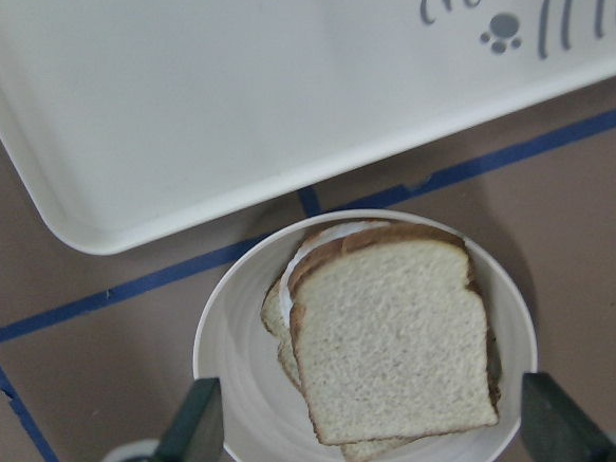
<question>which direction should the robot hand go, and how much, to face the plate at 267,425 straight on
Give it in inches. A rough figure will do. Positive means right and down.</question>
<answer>(-2, 4)</answer>
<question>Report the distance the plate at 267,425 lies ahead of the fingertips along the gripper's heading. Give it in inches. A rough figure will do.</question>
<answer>6</answer>
